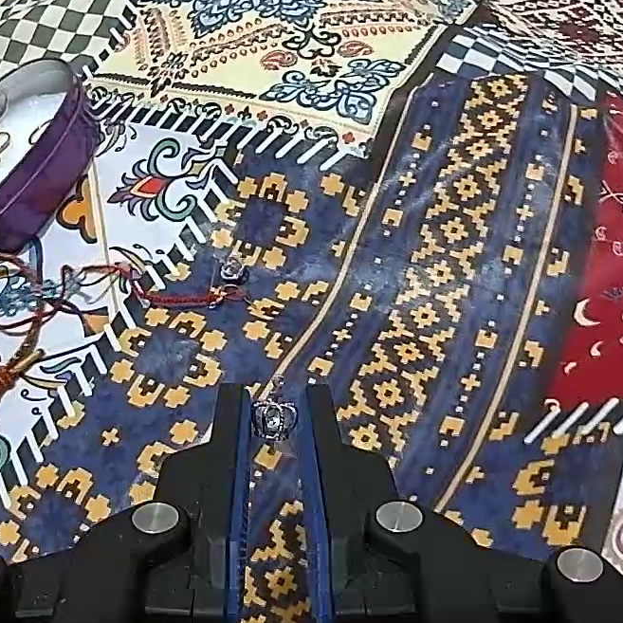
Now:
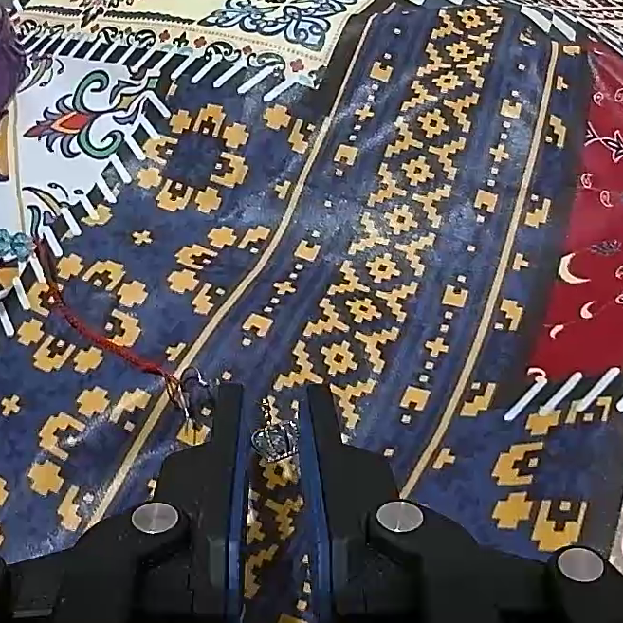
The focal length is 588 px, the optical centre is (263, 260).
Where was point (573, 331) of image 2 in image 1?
[584, 367]
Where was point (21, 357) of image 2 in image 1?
[116, 394]
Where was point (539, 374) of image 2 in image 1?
[553, 404]
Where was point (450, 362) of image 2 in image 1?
[481, 395]
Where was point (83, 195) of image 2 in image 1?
[164, 255]
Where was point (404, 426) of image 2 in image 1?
[442, 449]
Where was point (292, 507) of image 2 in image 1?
hidden
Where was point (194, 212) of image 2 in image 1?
[263, 269]
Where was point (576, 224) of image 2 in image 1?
[590, 273]
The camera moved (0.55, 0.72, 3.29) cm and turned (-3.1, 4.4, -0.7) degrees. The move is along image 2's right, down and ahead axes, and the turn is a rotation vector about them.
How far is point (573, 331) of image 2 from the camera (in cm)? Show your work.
Same point in image 1: (584, 367)
Lens distortion: too large to triangulate
Depth by eye ≈ 14.2 cm
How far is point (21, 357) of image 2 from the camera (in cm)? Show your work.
Same point in image 1: (116, 394)
Lens distortion: too large to triangulate
Depth by eye ≈ 16.6 cm
